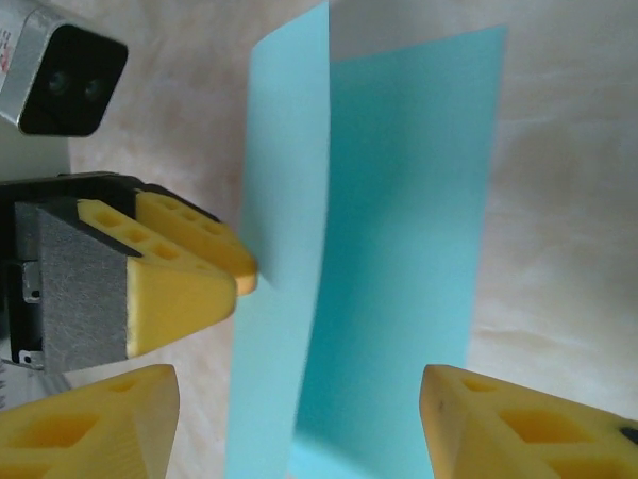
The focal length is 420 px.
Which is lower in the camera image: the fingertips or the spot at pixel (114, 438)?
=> the spot at pixel (114, 438)
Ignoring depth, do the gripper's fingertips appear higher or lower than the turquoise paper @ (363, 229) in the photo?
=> lower
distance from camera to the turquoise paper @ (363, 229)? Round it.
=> 17cm
